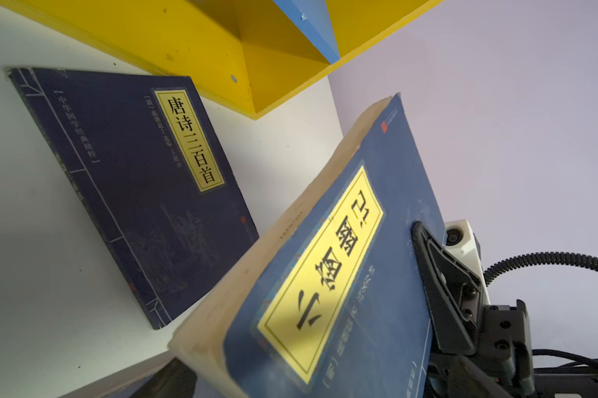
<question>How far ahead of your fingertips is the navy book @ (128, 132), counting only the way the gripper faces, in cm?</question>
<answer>16.1</answer>
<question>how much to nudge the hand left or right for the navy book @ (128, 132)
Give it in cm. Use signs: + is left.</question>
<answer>16.0</answer>
